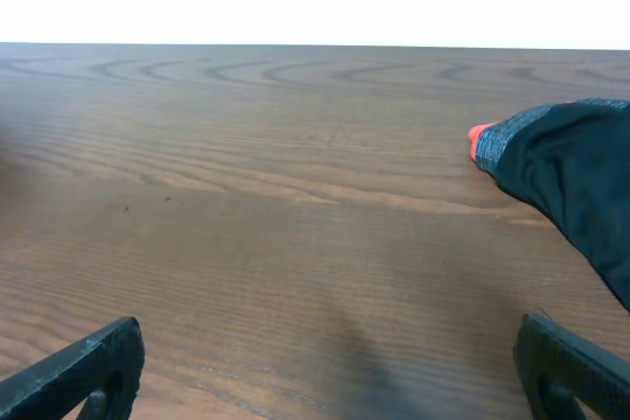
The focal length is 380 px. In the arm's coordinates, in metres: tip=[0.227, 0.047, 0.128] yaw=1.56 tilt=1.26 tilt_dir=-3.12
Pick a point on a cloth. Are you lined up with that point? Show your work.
Cloth: pixel (600, 161)
Where the gripper would land if it went straight down: below the image
Error right in the image ~ 0.200 m
Error up in the image ~ 0.190 m
Image right, in the arm's axes = (cos(yaw), sin(yaw)) = (cos(1.56), sin(1.56)) = (0.011, 1.000)
Image up, in the arm's axes = (-sin(yaw), cos(yaw)) = (-1.000, 0.011)
Move = error right * image right + error up * image up = 0.200 * (0.011, 1.000) + 0.190 * (-1.000, 0.011) = (-0.188, 0.202) m
Goal = tip + move = (0.227, 0.047) + (-0.188, 0.202) = (0.039, 0.249) m
Distance to move = sqrt((-0.188)**2 + 0.202**2) = 0.276 m
Lined up (within 0.02 m)? 0.276 >= 0.02, so no
